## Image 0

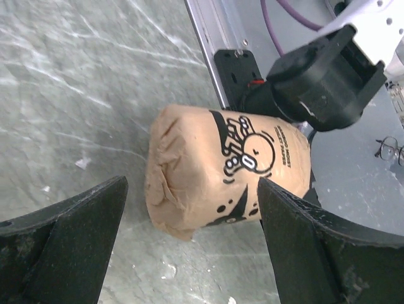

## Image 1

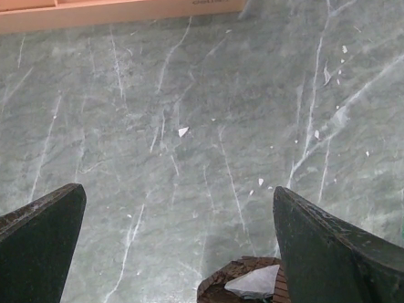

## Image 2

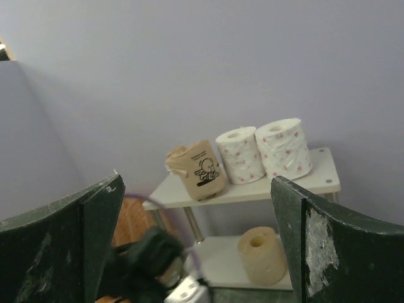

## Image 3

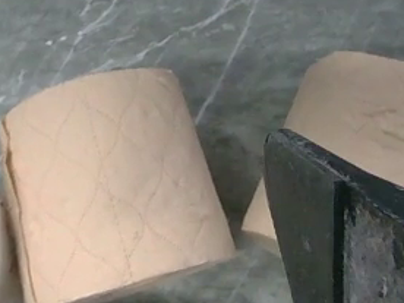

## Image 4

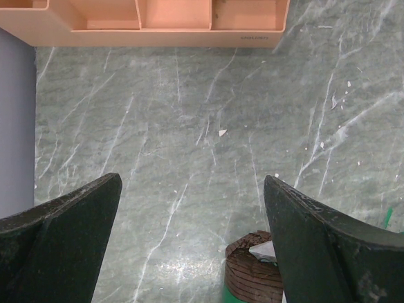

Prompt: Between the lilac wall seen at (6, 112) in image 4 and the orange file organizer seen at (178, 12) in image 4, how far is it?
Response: About 243mm

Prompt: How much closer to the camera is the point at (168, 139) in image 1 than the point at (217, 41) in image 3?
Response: 76mm

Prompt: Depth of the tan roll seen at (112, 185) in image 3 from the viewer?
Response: About 281mm

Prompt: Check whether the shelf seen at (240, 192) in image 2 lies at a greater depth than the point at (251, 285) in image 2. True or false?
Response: False

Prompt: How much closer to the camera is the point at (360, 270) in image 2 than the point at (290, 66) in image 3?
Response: 345mm

